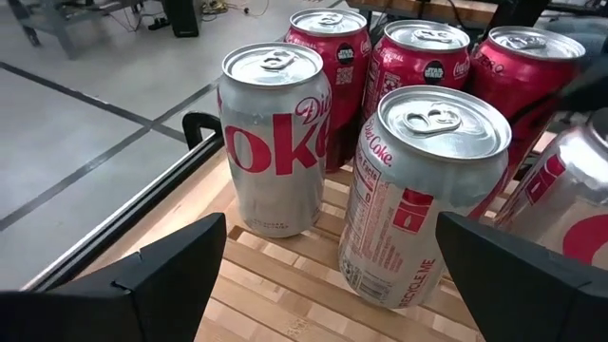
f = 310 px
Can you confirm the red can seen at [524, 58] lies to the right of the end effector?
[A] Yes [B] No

A

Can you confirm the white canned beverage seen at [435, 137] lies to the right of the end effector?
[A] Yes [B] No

A

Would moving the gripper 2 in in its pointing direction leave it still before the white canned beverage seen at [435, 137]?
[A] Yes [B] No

B

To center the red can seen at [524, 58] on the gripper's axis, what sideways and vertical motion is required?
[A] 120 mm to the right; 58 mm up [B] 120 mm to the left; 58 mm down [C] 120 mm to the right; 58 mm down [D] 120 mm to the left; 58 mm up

A

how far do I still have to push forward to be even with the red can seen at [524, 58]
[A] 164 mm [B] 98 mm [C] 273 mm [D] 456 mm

B

